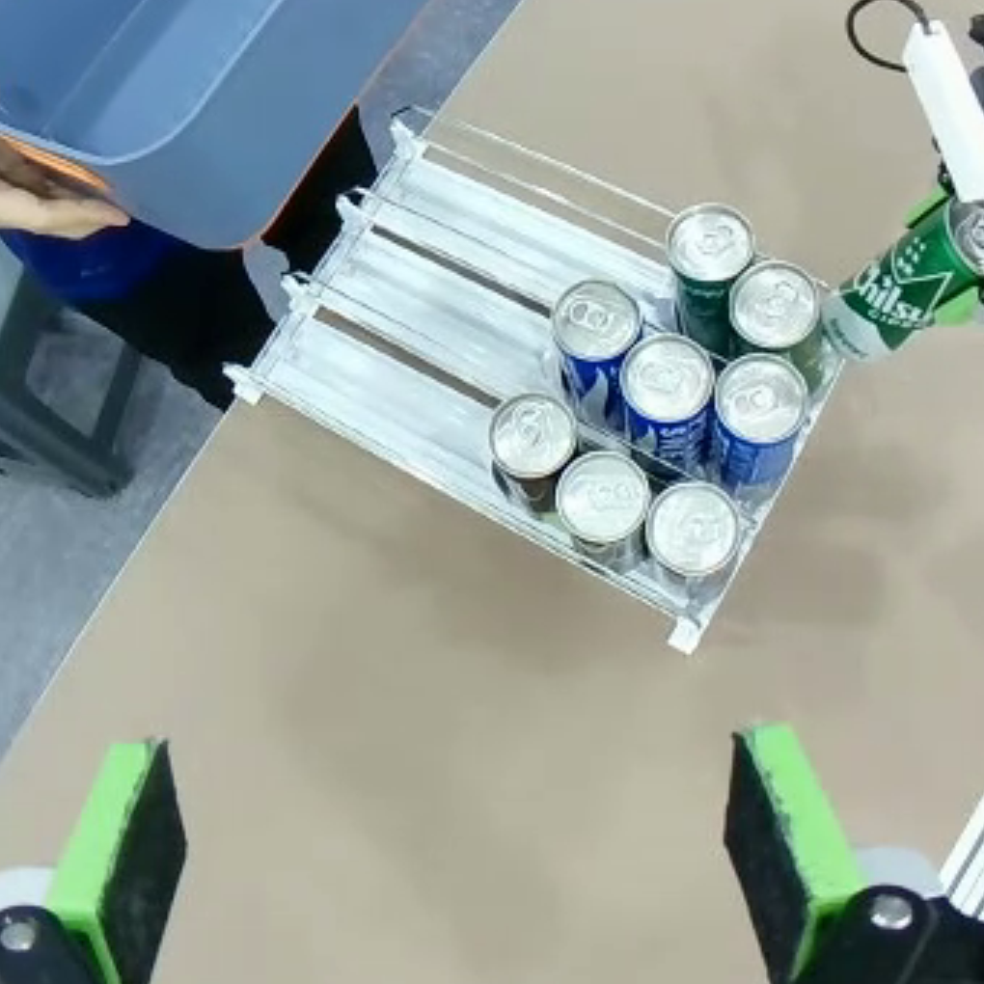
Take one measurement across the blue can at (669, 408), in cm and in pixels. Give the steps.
True size ≈ 4.6 cm
Edges: (626, 408), (710, 408)
Size in the image = 710 − 626 = 84 px
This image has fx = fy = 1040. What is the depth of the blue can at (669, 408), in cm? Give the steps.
Depth = focal length × true size / size in the image = 1040 × 4.6 / 84 = 57.0 cm
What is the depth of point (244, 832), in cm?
67.1
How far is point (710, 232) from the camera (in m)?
0.58
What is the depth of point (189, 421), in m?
1.76
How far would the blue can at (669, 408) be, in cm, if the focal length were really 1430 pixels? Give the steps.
Depth = focal length × true size / size in the image = 1430 × 4.6 / 84 = 78.3 cm
